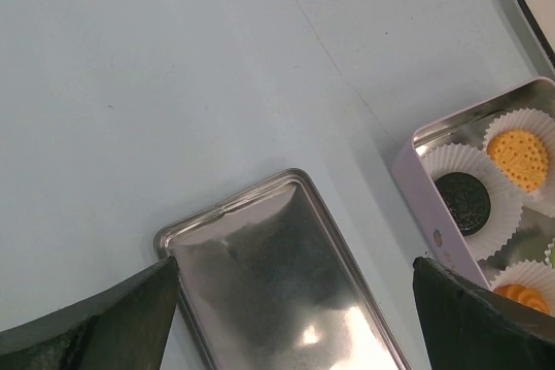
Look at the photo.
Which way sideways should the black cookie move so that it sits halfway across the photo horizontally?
left

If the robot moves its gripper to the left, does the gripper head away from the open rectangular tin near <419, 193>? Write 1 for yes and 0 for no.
1

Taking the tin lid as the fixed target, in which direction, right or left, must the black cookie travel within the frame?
left

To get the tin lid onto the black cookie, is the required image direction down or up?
up

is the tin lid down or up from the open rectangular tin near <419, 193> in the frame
down

